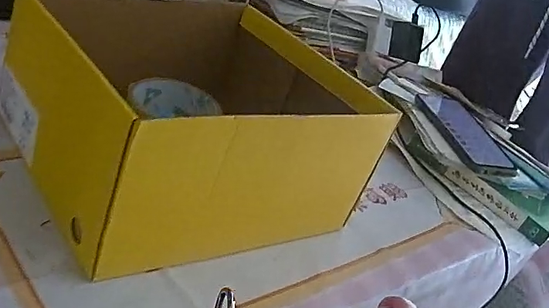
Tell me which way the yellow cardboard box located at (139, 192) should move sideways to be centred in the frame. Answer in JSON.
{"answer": "right"}
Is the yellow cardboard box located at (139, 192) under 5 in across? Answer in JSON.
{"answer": false}
